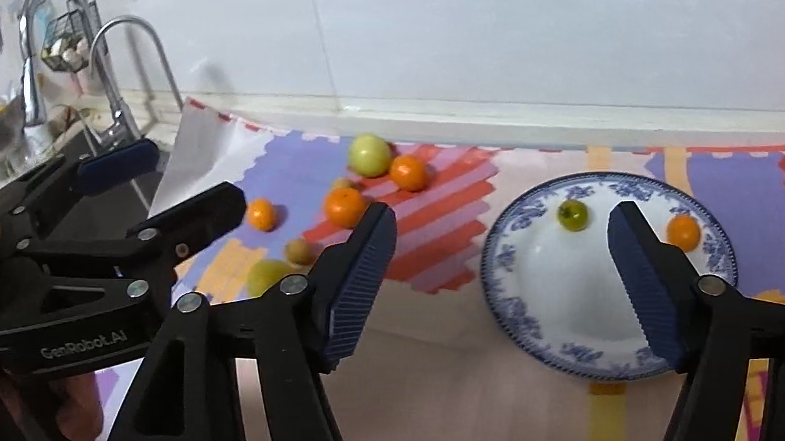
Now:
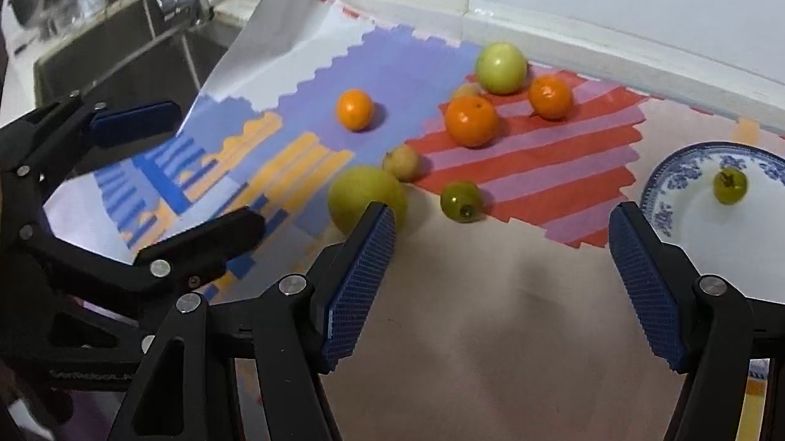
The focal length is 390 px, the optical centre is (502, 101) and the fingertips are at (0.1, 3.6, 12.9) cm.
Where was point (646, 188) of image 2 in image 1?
[489, 235]
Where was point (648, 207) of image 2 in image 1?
[490, 251]
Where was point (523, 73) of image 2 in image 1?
[386, 156]
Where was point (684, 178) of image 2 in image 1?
[528, 218]
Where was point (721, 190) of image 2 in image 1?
[564, 221]
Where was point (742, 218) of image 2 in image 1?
[590, 241]
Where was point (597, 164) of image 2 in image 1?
[453, 221]
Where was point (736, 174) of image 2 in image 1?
[573, 205]
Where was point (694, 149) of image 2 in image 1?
[538, 190]
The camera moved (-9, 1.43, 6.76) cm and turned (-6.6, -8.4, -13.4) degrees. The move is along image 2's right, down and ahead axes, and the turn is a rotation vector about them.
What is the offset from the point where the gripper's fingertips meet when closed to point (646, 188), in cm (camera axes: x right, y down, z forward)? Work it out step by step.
Same point in image 1: (489, 235)
Lens distortion: too large to triangulate
Estimated depth ≈ 26.5 cm
Right of the camera ≈ 10.5 cm
Down from the camera ≈ 6.3 cm
From the fingertips = (right, down, depth) − fingertips = (10.5, 6.3, 26.5) − (0.1, 3.6, 12.9) = (10.4, 2.7, 13.6) cm
Between the fingers? no
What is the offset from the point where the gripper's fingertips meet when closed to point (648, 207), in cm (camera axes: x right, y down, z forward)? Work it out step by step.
Same point in image 1: (490, 251)
Lens distortion: too large to triangulate
Estimated depth ≈ 25.2 cm
Right of the camera ≈ 10.2 cm
Down from the camera ≈ 7.4 cm
From the fingertips = (right, down, depth) − fingertips = (10.2, 7.4, 25.2) − (0.1, 3.6, 12.9) = (10.1, 3.8, 12.3) cm
Between the fingers? no
